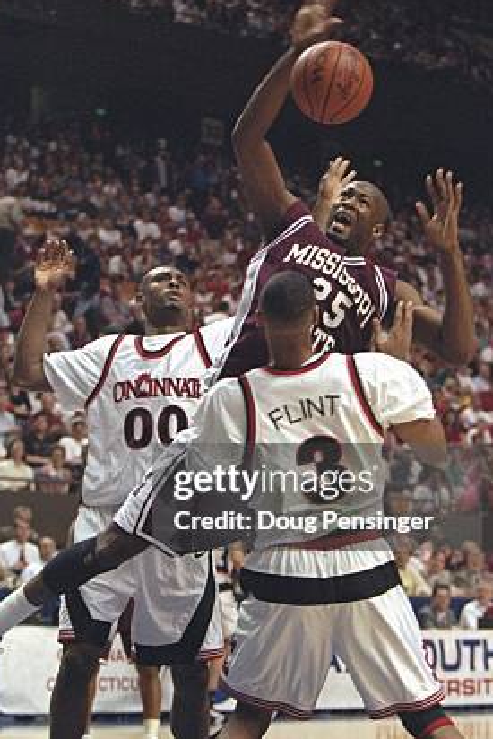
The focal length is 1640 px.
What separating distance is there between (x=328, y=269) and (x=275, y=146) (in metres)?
20.5

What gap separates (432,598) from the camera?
16.2 m

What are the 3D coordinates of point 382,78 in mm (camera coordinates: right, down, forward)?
(2151, -4598, 25716)

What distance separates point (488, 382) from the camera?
868 inches

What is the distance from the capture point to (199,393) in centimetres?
718

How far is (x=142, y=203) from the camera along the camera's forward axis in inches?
892

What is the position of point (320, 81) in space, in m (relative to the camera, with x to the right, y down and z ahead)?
(0.31, -1.23, 6.94)

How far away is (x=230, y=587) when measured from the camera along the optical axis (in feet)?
46.1

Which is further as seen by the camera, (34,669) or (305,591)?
(34,669)

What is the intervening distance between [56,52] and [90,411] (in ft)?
54.7

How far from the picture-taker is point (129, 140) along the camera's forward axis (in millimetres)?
25166

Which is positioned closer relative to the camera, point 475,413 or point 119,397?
point 119,397

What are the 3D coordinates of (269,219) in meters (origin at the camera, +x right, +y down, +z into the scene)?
(0.09, -0.60, 6.56)

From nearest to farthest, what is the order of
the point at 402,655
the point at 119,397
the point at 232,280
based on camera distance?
the point at 402,655 < the point at 119,397 < the point at 232,280

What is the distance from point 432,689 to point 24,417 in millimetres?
11630

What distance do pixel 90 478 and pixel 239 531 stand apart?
142cm

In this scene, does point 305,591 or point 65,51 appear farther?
point 65,51

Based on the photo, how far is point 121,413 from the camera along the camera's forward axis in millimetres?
7175

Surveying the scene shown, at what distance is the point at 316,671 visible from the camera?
18.6ft

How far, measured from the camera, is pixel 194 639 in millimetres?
7077

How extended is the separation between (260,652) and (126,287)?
555 inches

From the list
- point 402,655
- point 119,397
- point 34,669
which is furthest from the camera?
point 34,669

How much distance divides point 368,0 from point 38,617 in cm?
1621
